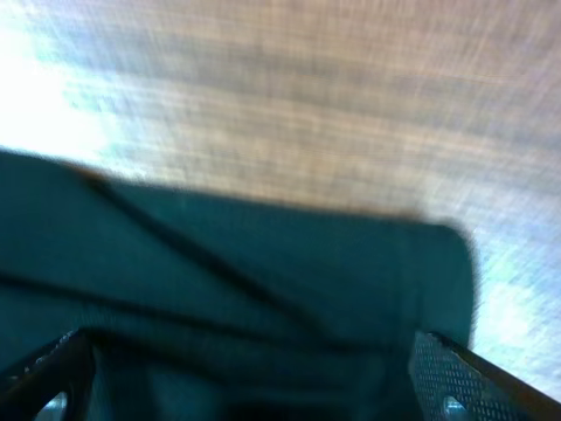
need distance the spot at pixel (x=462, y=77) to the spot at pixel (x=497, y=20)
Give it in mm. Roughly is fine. 20 millimetres
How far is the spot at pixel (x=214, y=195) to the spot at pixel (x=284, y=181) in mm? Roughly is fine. 22 millimetres
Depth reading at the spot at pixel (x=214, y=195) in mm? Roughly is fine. 115 millimetres
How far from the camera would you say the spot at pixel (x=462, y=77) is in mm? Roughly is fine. 114 millimetres
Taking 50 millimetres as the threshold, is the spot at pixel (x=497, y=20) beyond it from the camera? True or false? True
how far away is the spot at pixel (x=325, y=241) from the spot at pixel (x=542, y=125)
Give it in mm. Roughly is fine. 73 millimetres
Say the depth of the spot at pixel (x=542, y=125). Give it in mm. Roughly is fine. 115 millimetres
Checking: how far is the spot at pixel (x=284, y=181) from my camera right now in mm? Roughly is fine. 115 millimetres
